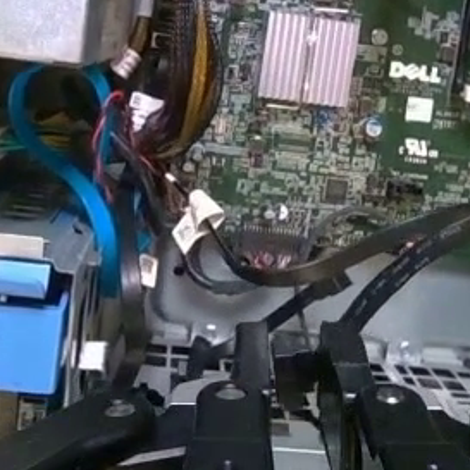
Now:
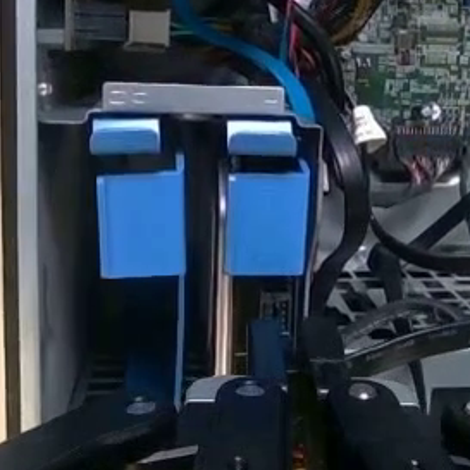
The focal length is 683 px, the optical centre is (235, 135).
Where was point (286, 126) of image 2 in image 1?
[45, 269]
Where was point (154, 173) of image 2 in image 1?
out of view
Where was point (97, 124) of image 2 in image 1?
out of view
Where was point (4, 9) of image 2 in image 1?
out of view
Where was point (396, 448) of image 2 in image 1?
on the gripper
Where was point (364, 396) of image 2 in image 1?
on the gripper
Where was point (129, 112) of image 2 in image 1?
out of view
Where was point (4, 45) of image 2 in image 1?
out of view
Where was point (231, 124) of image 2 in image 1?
out of view
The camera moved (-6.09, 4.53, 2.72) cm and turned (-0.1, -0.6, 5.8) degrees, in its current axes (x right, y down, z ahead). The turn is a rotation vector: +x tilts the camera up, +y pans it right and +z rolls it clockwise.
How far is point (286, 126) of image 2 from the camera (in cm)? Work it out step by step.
Same point in image 1: (45, 269)
Lens distortion: small
With the camera's turn undone = (45, 269) rotated by (0.1, 0.6, -5.8) degrees = (67, 285)
Parallax in x = 67 - 286 = -219 px
Pixels from centre = 67 - 235 = -168 px
Depth = (focal length * move right - pixels from centre * move ahead) / parallax = (683 * (-6.09) - (-168) * 2.72) / (-219) = (-4159.47 - (-456.96)) / (-219) = -3702.51 / (-219) = 16.9 cm
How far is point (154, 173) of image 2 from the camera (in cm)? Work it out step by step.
Same point in image 1: out of view, so can't triangulate
Estimated depth ≈ 16.5 cm
